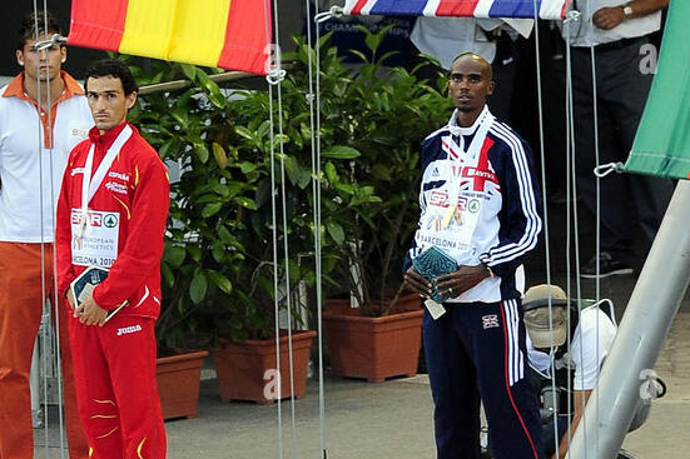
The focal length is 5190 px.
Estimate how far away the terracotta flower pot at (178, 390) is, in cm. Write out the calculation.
Edges: (182, 353), (182, 421)
True span ≈ 30.6 cm
Apparent span = 421 − 353 = 68 px
Depth = focal length × true span ÷ apparent span = 5190 × 30.6 ÷ 68 = 2335.5 cm
